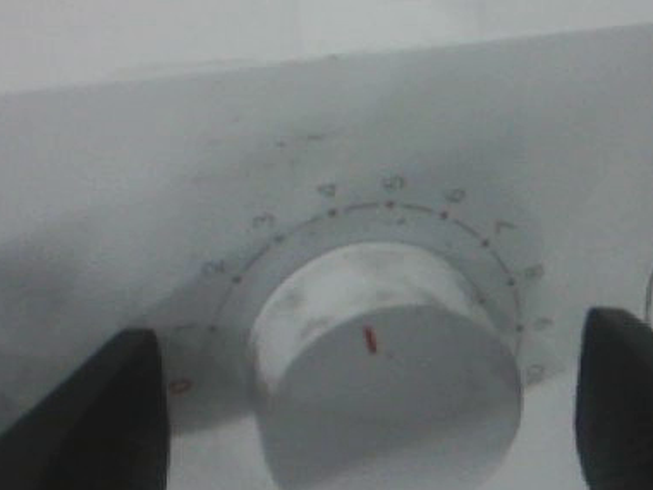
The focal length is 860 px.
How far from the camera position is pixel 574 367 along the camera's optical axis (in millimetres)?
140

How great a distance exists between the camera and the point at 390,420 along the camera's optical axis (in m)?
0.09

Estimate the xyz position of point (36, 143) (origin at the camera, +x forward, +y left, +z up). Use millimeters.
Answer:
(112, 37, 13)

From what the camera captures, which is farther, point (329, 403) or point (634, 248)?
point (634, 248)

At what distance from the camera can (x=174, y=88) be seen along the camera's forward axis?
11.2 cm

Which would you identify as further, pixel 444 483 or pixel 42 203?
pixel 42 203

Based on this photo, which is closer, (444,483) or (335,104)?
(444,483)

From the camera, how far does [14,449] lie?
94 mm

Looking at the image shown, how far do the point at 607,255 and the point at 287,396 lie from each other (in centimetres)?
6.3

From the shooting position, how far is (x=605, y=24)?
121mm

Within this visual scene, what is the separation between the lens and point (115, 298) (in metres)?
0.12

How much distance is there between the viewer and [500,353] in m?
0.12

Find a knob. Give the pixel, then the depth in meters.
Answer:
[384, 380], 0.098 meters

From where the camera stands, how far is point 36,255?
0.387 feet

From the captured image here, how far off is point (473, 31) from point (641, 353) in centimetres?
5.0

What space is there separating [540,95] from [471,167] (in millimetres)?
14

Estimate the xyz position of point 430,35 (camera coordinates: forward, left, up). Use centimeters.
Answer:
(12.1, -1.5, 3.0)

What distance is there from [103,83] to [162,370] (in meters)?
0.04
